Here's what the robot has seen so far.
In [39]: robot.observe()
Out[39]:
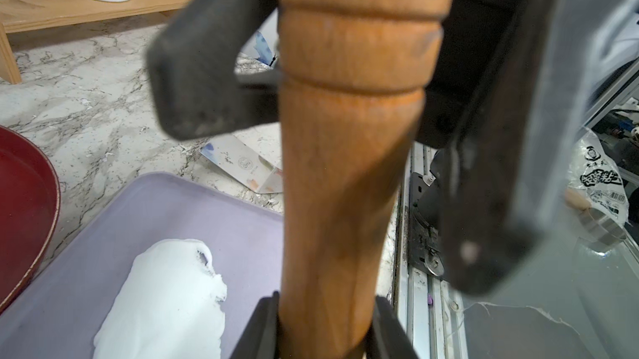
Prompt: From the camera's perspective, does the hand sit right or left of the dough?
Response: right

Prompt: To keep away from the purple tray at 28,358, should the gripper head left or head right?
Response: right

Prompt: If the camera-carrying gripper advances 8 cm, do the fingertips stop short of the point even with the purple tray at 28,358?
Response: no

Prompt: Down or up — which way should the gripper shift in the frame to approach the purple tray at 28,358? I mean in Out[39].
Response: down

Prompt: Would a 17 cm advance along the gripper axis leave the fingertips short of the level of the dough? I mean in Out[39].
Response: no

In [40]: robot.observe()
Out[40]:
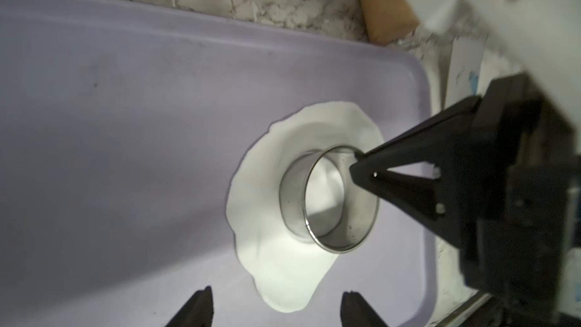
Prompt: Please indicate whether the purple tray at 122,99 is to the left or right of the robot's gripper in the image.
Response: left

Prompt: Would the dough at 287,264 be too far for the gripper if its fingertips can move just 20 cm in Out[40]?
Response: no

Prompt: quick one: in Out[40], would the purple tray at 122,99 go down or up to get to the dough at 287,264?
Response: down

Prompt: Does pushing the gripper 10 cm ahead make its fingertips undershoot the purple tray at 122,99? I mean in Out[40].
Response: no

